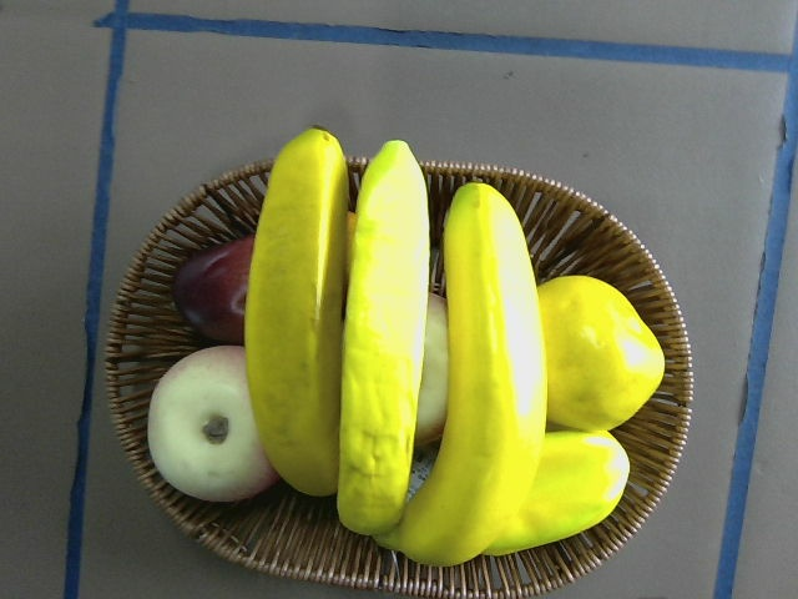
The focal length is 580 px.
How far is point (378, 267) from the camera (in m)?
0.246
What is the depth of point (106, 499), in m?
0.375
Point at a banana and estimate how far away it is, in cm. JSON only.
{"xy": [294, 296], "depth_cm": 25.1}
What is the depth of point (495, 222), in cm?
26.7
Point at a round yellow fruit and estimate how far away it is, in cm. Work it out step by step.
Location: (605, 361)
Edge pixels: (598, 280), (608, 428)
Span in pixels = sqrt((608 - 598)^2 + (428 - 280)^2) = 148 px
Actual span ≈ 7.1 cm
Depth = focal length * actual span / span in pixels = 580 * 7.1 / 148 = 27.8 cm
